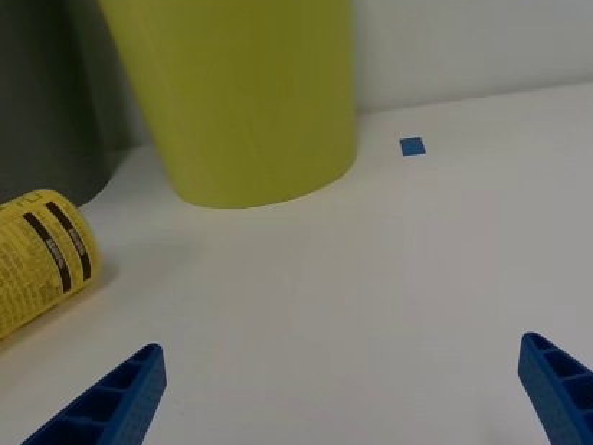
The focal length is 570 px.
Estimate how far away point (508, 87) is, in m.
0.578
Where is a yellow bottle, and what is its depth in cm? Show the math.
Location: (43, 249)
Edge pixels: (49, 190), (49, 307)
Size in the image = 307 - 190 = 117 px
Real size ≈ 6.6 cm
Distance from the camera = focal length * real size / size in the image = 570 * 6.6 / 117 = 32.2 cm
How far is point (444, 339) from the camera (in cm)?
26.5
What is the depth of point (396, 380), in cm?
24.6
